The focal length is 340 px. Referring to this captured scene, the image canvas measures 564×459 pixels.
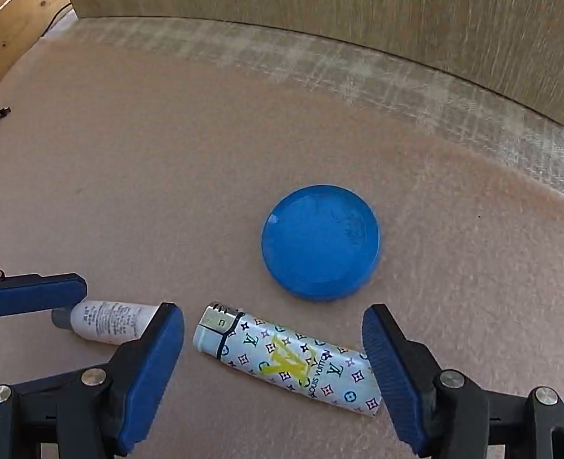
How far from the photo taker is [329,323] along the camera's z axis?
0.455 feet

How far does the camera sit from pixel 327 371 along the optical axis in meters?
0.12

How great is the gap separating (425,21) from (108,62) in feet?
0.88

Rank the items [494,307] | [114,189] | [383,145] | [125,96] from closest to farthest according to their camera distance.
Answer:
[494,307] → [383,145] → [114,189] → [125,96]

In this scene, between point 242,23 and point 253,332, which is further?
point 242,23

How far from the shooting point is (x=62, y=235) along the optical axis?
0.631 ft

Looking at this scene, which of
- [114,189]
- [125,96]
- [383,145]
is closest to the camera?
[383,145]

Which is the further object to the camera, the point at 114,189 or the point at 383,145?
the point at 114,189

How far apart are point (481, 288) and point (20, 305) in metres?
0.21

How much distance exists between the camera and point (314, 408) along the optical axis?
0.414 ft

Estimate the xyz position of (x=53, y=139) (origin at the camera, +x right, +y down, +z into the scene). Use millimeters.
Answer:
(-194, -76, 239)

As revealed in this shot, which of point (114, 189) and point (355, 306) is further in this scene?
point (114, 189)

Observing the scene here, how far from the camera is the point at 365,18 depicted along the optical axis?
7.04 inches

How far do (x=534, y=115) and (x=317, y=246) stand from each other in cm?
15.3

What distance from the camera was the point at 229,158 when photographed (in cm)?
18.4

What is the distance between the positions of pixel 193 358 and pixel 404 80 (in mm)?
188

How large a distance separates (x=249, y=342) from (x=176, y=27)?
0.27m

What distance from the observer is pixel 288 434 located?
0.12 metres

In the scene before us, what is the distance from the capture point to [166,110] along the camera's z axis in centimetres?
21.3

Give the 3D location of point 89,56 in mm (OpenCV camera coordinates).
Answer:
(-200, -180, 284)

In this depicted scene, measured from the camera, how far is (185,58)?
234mm

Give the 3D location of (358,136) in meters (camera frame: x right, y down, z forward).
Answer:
(0.040, -0.048, 0.171)

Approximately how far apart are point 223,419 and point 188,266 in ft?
0.25
